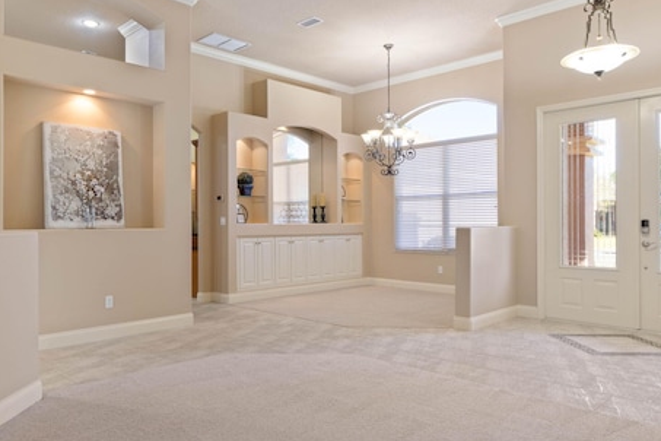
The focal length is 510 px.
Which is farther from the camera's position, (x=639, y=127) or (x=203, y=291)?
(x=203, y=291)

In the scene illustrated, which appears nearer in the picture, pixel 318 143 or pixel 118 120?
pixel 118 120

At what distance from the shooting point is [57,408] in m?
3.01

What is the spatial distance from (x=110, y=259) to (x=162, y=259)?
586mm

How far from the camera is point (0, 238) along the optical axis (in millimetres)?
2745

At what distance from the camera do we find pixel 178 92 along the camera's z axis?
18.2ft

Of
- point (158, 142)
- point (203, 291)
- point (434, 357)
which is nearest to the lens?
point (434, 357)

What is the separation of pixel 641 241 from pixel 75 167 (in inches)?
232

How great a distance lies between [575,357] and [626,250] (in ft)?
5.74

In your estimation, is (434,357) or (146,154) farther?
(146,154)

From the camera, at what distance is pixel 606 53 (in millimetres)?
4385

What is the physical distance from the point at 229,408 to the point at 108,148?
3288 millimetres

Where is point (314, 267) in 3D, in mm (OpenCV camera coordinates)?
(-290, 800, 8614)

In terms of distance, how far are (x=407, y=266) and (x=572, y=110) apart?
12.9ft

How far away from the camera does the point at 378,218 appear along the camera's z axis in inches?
379

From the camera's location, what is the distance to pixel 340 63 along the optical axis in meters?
8.33

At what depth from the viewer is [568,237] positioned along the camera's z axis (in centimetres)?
621

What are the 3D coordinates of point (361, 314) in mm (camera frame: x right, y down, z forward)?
(367, 1181, 6465)

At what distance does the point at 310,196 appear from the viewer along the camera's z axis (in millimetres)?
9377

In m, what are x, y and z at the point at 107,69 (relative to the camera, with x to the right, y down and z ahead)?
(-2.24, -1.52, 4.95)

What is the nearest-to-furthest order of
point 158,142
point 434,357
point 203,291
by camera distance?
point 434,357 < point 158,142 < point 203,291

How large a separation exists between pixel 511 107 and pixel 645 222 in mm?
1989

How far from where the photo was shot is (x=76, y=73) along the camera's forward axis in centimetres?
471
